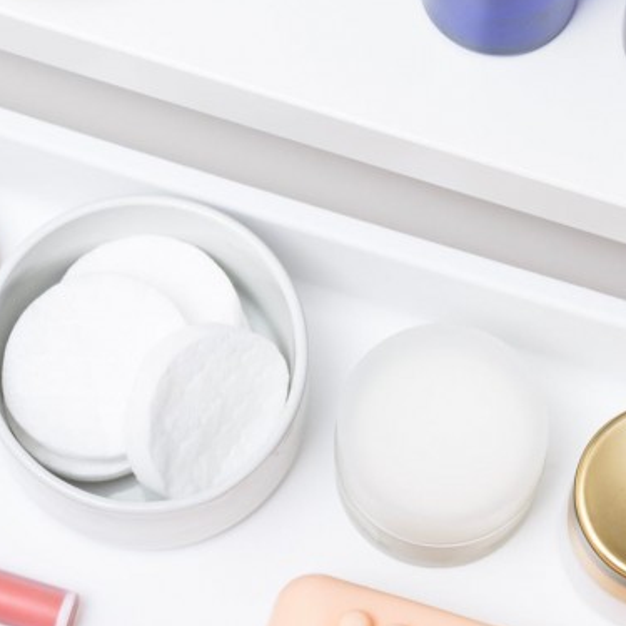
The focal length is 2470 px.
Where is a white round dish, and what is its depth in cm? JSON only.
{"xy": [262, 314], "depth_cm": 76.8}
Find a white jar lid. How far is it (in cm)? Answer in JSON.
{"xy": [439, 444], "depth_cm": 74.4}
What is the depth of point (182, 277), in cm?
75.6
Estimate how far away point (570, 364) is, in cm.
77.6
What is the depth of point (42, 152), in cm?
76.1
